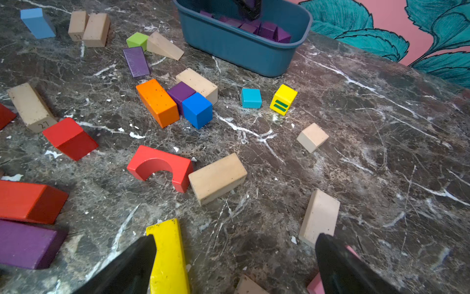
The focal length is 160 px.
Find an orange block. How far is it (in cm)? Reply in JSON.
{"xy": [157, 100], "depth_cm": 22.2}
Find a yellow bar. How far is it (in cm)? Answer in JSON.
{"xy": [169, 278], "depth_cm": 14.5}
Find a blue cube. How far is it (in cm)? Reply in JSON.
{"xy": [196, 105], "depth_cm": 22.5}
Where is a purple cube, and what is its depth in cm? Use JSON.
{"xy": [182, 91], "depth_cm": 23.5}
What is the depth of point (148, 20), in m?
0.367
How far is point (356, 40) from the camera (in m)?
0.443
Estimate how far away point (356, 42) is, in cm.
44.5
